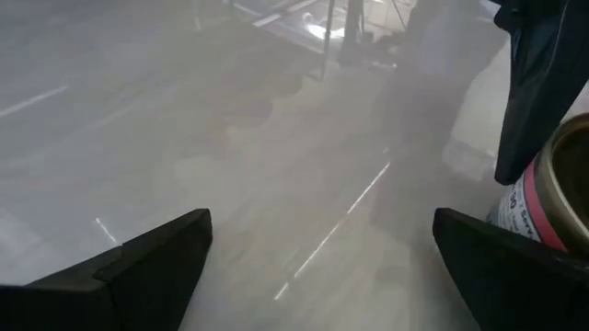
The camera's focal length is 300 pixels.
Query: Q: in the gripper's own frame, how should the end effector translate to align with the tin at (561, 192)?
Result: Right 5.7 centimetres; up 2.4 centimetres
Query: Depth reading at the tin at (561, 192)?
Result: Approximately 7.5 centimetres
